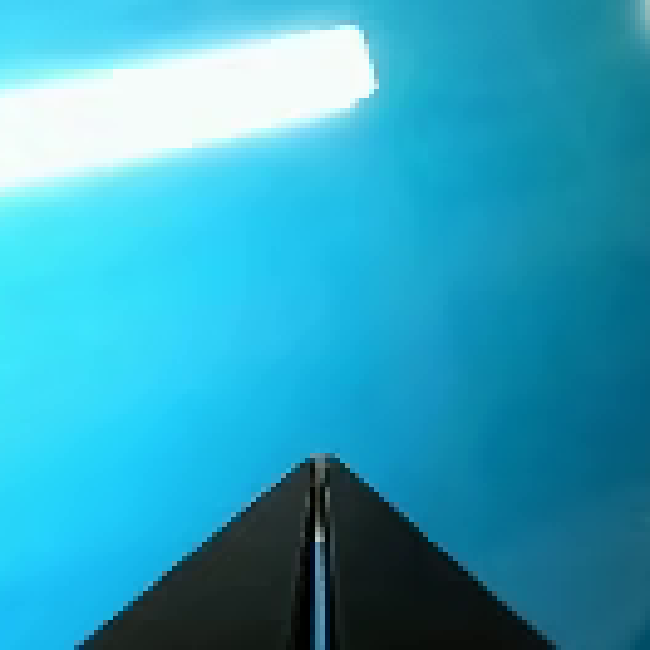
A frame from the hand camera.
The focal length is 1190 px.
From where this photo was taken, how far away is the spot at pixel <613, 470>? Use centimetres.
roughly 51.3 cm

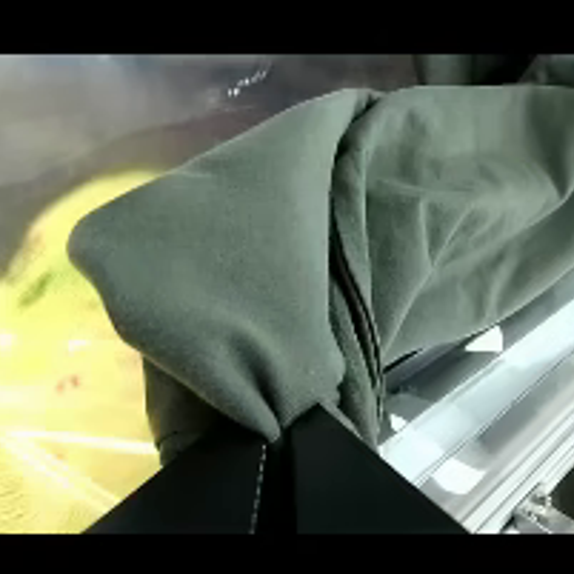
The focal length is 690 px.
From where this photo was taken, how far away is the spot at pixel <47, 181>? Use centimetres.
roughly 24.8 cm

